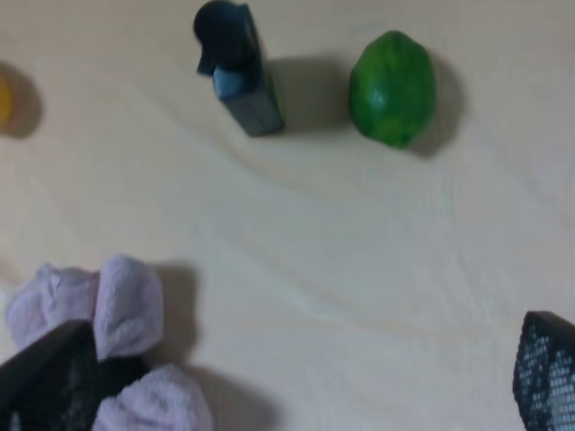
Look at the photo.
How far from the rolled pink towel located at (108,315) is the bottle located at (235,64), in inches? 7.6
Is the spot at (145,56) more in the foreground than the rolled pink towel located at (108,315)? nope
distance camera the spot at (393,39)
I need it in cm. 39.3
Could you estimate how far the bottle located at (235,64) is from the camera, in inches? 13.6
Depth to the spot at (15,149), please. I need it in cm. 47.8
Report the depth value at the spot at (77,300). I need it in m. 0.378
